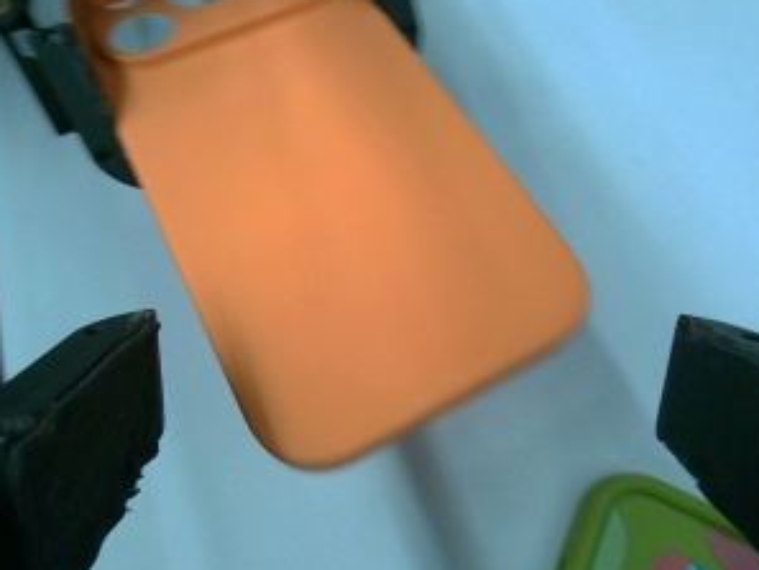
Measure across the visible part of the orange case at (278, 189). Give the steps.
Real size ~ 7.9 cm
Opposite edges: (168, 245), (454, 102)
Size in the image = sqrt((454 - 168)**2 + (245 - 102)**2) = 320 px
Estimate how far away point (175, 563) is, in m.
0.174
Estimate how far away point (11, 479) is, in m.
0.053
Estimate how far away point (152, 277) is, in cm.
21.5
